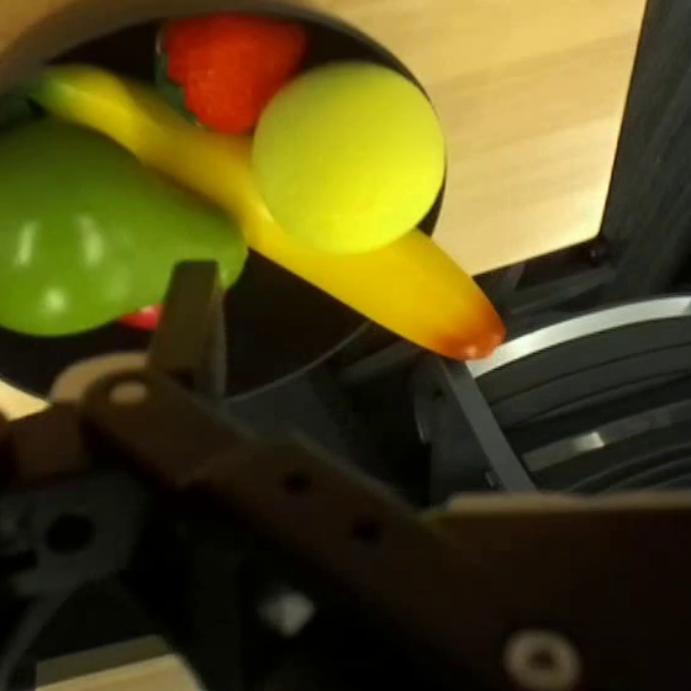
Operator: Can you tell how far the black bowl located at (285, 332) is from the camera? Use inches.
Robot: The black bowl located at (285, 332) sits about 13.6 in away.
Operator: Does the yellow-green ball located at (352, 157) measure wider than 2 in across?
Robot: yes
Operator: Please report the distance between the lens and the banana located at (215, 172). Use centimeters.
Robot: The camera is 30.5 cm from the banana located at (215, 172).
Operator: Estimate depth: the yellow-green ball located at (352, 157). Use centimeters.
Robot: It's about 28.0 cm away.
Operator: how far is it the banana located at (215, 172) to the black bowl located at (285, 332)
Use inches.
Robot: About 2.9 in.
